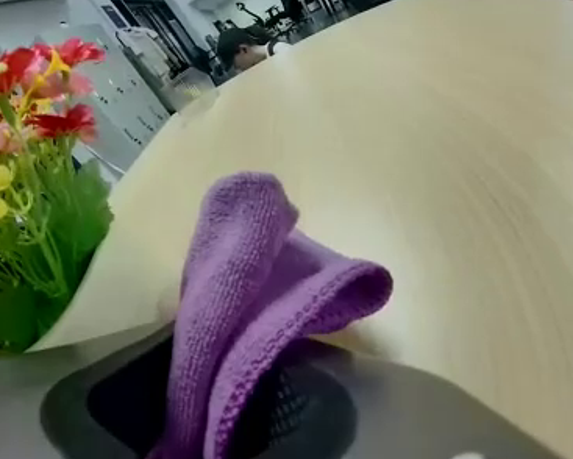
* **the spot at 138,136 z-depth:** 1.68 m.
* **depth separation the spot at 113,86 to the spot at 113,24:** 0.58 m.
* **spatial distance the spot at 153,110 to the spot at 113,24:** 2.05 m.
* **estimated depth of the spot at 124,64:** 1.67 m.
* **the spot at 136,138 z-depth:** 1.66 m.
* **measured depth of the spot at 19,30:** 0.77 m.
